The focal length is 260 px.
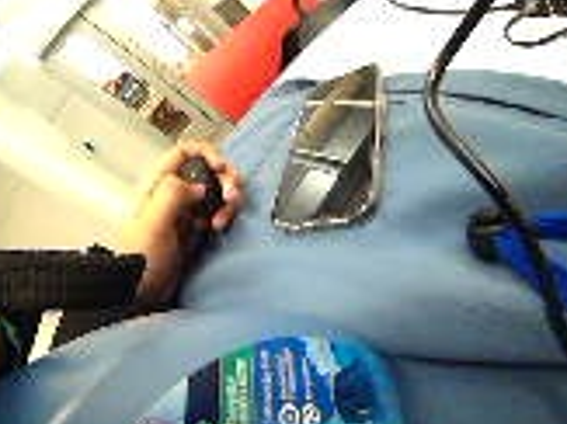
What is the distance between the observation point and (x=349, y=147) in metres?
0.16

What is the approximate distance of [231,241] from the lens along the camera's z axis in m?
0.19

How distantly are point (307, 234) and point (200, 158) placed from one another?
0.12 meters

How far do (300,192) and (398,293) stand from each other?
9.0 centimetres

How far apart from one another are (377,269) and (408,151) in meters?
0.07

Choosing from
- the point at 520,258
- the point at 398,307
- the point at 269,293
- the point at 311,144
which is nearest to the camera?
the point at 520,258

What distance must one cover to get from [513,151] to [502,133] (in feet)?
0.04

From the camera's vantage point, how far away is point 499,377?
0.06m

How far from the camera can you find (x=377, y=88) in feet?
0.58

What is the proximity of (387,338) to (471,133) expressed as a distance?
10.7cm

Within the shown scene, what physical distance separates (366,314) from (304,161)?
0.375 feet

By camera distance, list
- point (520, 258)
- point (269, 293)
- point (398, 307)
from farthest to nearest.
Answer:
point (269, 293)
point (398, 307)
point (520, 258)

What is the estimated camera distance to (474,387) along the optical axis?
59mm

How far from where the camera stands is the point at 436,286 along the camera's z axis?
0.283ft

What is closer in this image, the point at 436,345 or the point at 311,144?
the point at 436,345

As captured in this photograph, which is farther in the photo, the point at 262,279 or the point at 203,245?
the point at 203,245

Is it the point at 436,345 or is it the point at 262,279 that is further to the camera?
the point at 262,279

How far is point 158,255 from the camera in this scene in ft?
0.57

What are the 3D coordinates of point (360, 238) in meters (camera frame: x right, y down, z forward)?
(0.037, 0.012, 0.124)

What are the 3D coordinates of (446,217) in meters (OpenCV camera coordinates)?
(0.069, 0.000, 0.099)

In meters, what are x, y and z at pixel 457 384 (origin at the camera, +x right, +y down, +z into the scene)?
(0.058, 0.055, 0.064)

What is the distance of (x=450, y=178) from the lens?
10.6cm

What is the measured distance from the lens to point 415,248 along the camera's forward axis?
0.335ft
